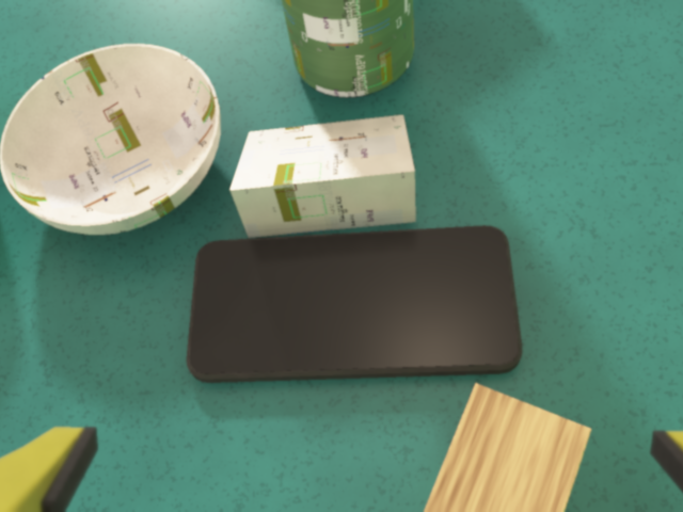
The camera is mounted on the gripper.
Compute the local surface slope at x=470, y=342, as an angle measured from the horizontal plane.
about 0 deg
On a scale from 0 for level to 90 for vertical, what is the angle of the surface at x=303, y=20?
about 90 deg
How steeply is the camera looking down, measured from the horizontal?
about 61 deg
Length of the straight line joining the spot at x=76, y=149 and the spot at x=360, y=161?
about 162 millimetres
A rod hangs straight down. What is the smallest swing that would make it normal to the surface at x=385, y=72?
about 90 deg
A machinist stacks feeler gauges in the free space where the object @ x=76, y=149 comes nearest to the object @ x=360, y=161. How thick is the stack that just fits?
about 12 millimetres
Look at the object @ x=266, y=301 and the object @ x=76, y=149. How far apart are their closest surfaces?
about 23 millimetres
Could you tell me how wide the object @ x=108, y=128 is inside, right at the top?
about 110 millimetres
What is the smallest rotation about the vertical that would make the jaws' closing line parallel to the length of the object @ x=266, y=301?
about 1 deg
